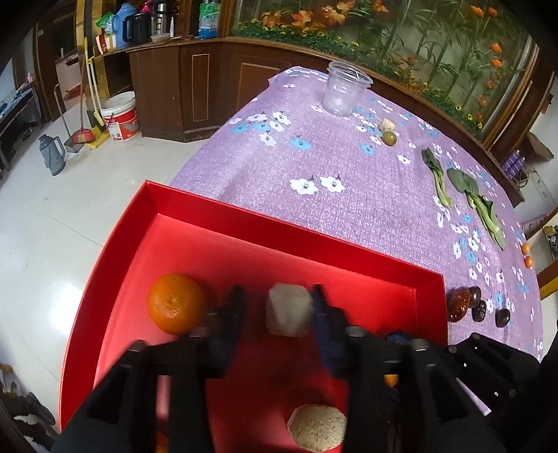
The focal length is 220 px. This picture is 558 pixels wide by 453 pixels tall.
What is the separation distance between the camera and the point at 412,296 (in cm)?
15.9

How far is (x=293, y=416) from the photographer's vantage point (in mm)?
83

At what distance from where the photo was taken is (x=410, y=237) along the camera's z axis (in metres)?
0.199

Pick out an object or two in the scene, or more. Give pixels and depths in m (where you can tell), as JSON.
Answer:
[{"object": "orange", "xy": [174, 301], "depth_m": 0.092}, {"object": "green fruit", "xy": [389, 138], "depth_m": 0.289}, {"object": "beige slice", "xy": [317, 425]}, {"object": "clear plastic cup", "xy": [345, 89]}, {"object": "pale white chunk", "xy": [287, 308], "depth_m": 0.106}, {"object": "red tray", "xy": [299, 231], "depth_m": 0.128}]

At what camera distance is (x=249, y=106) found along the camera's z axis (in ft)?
0.904

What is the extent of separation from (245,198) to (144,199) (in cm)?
8.6

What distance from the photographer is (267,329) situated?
0.369 ft

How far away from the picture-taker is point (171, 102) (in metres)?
1.040

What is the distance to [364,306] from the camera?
14.6 cm

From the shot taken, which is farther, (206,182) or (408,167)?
(408,167)

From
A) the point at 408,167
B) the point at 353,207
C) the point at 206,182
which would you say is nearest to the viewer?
the point at 206,182

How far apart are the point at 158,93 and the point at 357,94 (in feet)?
4.289

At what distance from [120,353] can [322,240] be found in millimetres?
145

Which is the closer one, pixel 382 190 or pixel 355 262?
pixel 355 262

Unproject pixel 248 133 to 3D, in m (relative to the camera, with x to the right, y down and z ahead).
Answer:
(-0.033, -0.113, 0.221)

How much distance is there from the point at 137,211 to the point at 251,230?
2.96 inches

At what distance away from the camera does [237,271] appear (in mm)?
135

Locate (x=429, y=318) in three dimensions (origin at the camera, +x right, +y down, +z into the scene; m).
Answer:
(0.124, 0.069, 0.134)
